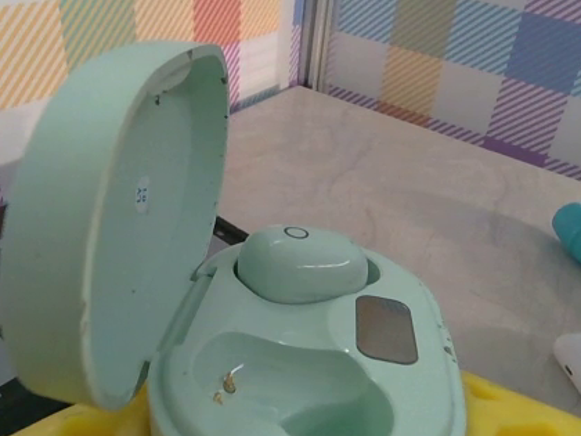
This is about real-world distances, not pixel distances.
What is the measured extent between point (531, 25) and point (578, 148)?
0.174 metres

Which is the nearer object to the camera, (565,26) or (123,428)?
(123,428)

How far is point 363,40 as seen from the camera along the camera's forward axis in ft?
2.701

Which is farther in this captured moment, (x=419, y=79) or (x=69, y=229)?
(x=419, y=79)

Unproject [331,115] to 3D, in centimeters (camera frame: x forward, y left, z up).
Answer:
(74.1, -5.6, 14.1)

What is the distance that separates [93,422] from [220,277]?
0.088 ft

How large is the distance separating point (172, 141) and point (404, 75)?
30.43 inches

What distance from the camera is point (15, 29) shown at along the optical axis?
0.468 m

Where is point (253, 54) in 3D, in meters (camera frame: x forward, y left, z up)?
(0.760, 0.051, 0.230)

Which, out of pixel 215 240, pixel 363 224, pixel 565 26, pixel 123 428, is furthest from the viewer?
pixel 565 26

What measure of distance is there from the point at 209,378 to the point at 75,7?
1.722 feet

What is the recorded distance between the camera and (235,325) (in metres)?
0.075

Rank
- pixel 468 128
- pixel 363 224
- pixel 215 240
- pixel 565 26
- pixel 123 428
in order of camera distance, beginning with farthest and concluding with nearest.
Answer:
pixel 468 128 > pixel 565 26 > pixel 363 224 > pixel 215 240 > pixel 123 428

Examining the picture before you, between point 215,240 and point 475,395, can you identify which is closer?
point 475,395

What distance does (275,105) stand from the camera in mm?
752

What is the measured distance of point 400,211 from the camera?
0.553 m

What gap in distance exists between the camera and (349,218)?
53.2 cm

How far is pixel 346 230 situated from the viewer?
20.29 inches

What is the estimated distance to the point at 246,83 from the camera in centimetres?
77.2

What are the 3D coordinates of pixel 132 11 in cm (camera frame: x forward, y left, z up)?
(56.1, 16.5, 21.5)

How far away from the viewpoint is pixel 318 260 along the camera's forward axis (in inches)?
3.26

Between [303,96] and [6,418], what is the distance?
1.975 ft

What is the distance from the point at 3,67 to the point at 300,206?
0.969ft
